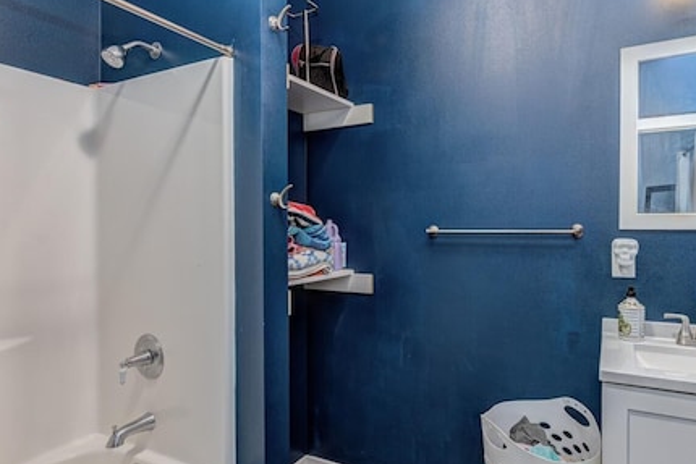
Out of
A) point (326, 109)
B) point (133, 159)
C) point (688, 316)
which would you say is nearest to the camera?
point (688, 316)

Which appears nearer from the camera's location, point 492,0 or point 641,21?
point 641,21

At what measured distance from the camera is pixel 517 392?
167cm

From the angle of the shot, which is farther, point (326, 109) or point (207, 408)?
point (326, 109)

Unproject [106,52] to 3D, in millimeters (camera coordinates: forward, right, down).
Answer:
(1517, -769, -582)

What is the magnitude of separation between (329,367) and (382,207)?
86cm

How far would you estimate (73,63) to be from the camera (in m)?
1.77

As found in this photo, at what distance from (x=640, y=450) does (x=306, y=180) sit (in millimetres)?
1766

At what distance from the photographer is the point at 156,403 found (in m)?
1.59

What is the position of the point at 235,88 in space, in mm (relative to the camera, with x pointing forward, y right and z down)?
(1420, -342, -453)

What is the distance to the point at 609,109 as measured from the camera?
1.49m

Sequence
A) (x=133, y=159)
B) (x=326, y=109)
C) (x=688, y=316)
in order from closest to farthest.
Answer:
(x=688, y=316) → (x=133, y=159) → (x=326, y=109)

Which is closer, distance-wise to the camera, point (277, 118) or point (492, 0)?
point (277, 118)

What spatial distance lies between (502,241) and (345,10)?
1359 mm

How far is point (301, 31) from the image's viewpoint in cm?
223

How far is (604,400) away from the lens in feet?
3.65

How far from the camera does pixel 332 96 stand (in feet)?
6.29

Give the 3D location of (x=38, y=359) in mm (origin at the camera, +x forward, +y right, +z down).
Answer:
(1649, -1063, 449)

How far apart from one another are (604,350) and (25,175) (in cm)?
203

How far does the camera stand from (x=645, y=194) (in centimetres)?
143

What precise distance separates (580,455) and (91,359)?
188 centimetres

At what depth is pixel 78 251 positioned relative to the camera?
1.77 meters

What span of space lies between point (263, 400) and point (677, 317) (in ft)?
4.61
